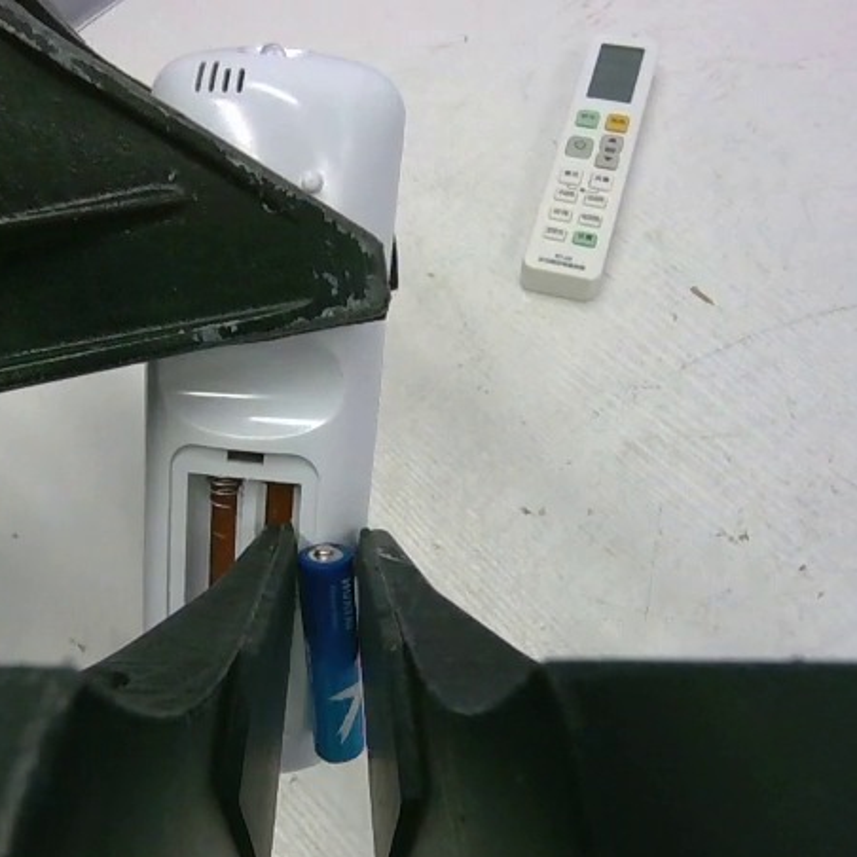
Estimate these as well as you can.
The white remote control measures 3.4 centimeters across.
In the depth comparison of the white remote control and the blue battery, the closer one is the blue battery.
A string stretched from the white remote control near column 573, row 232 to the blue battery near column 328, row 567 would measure 25.6 centimeters.
